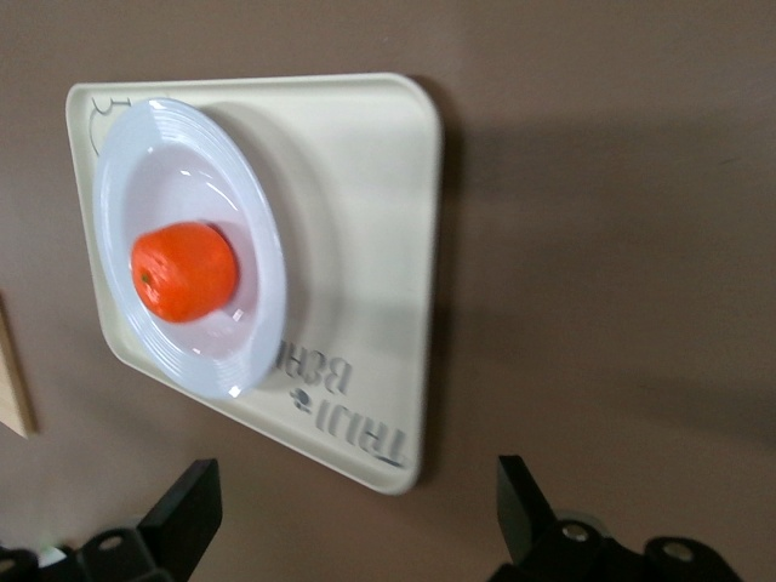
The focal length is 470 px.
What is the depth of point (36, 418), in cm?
72.4
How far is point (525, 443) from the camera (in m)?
0.269
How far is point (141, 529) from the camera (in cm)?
11.3
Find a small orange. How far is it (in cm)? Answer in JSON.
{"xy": [184, 263], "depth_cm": 31.5}
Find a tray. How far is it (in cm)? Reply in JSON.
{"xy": [343, 148], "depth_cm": 28.3}
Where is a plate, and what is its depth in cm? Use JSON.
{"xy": [171, 169], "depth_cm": 34.5}
